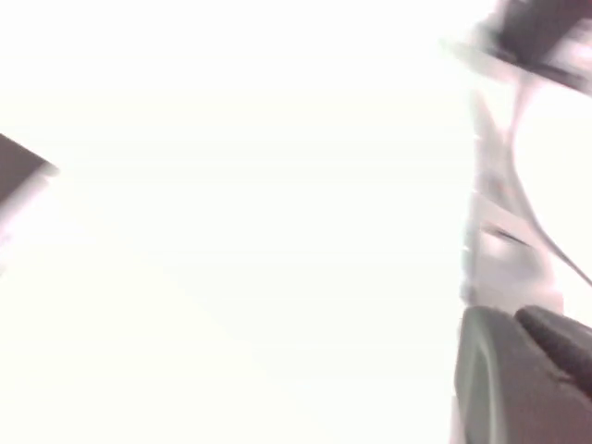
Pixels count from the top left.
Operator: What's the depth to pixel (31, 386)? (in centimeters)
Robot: Approximately 24.2 centimeters.
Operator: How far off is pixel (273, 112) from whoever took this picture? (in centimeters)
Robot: Roughly 35.4 centimeters from the viewpoint.
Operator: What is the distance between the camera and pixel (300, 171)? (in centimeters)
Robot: That's 34.2 centimeters.
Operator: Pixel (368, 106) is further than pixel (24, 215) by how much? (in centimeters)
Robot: Pixel (368, 106) sits 11.2 centimeters further back.
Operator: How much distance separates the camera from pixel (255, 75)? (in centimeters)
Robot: Estimated at 36.4 centimeters.
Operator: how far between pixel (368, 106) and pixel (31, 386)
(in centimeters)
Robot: Best guess: 26.7 centimeters.
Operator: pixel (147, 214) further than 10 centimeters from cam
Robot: Yes.
